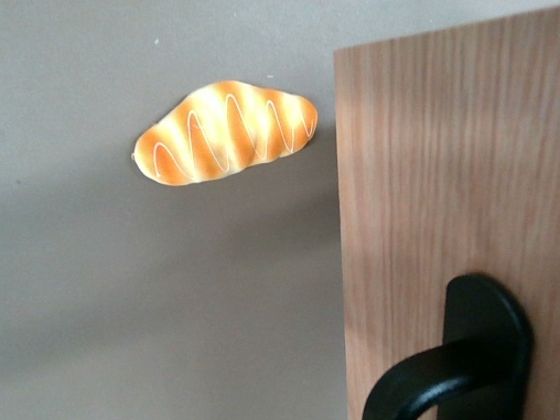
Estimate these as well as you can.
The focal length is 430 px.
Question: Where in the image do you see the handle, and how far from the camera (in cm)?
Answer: (478,364), 12 centimetres

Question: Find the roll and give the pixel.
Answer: (225,132)

